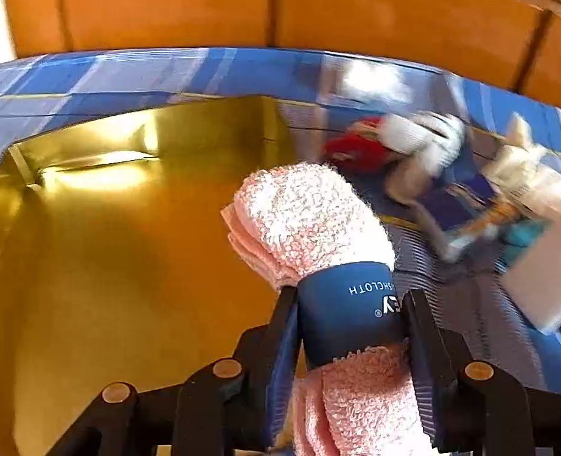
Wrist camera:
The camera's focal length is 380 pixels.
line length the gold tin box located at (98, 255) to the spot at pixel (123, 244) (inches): 0.9
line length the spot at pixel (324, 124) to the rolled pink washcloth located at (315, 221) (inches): 10.7
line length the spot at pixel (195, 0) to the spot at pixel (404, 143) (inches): 15.0
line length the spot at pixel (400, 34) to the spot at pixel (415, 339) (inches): 18.8
